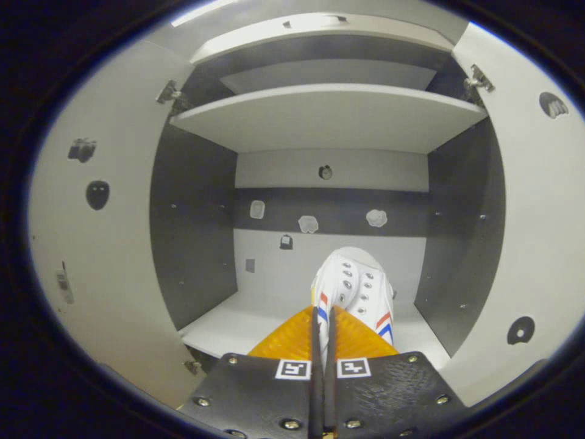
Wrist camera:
Given the spot at pixel (159, 244) and the spot at pixel (475, 242), return the one farther from the camera.
=> The spot at pixel (159, 244).
Would you say the spot at pixel (358, 90) sits under 37 centimetres away from the camera?
=> Yes.
Tell me how far into the scene the spot at pixel (476, 238) sits, measured from the camera.
=> 18.2 centimetres.
